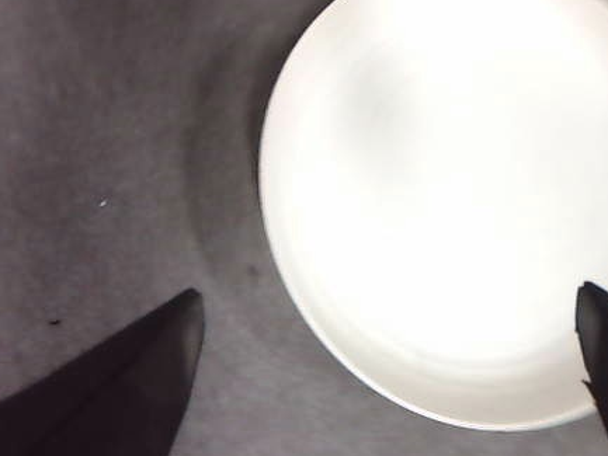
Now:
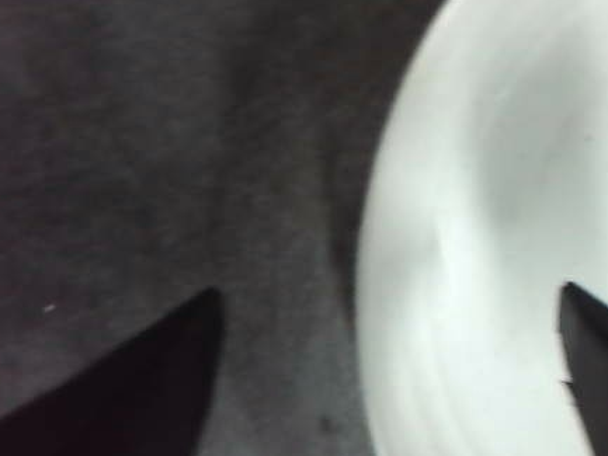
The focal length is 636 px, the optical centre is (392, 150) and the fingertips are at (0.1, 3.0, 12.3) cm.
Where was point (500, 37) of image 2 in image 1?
[329, 61]
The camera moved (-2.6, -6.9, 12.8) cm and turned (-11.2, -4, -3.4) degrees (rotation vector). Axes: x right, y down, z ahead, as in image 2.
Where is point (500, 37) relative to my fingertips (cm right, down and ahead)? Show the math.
In image 1: (329, 61)
Lens distortion: small
Without the rotation = (329, 61) rotated by (11.2, 4, 3.4) degrees = (381, -73)
Disparity in x = 381 - 500 = -119 px
Pixels from centre = 381 - 392 = -11 px
Depth = (focal length * move right - pixels from centre * move ahead) / disparity = (636 * (-2.6) - (-11) * 12.8) / (-119) = (-1653.6 - (-140.8)) / (-119) = -1512.8 / (-119) = 12.7 cm
Right of the camera = (x - centre x) * depth / focal length = (500 - 392) * 12.7 / 636 = 2.2 cm
Down from the camera = (y - centre y) * depth / focal length = (37 - 150) * 12.7 / 636 = -2.3 cm
From the fingertips = (right, down, depth) - fingertips = (2.2, -2.3, 12.7) - (0.1, 3.0, 12.3) = (2.1, -5.3, 0.4) cm
If I closed now, would that point be between the fingertips? no
